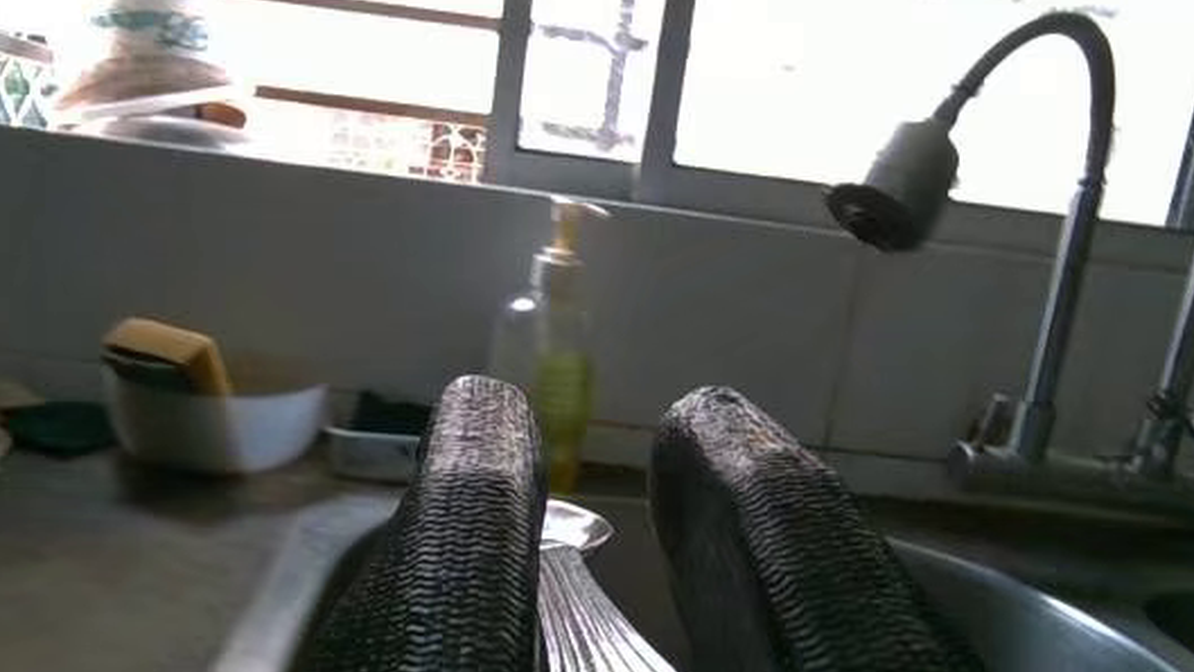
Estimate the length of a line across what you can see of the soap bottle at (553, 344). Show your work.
Actual span ≈ 6.4 cm
Edges: (492, 339), (588, 347)
Apparent span = √((588 − 492)² + (347 − 339)²) = 96 px
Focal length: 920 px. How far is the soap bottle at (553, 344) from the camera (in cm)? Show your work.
Distance = focal length × actual span / apparent span = 920 × 6.4 / 96 = 61.3 cm
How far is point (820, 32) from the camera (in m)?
0.76
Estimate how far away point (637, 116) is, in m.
0.74
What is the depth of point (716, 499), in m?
0.08
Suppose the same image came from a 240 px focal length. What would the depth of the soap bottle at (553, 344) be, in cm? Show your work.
Distance = focal length × actual span / apparent span = 240 × 6.4 / 96 = 16.0 cm
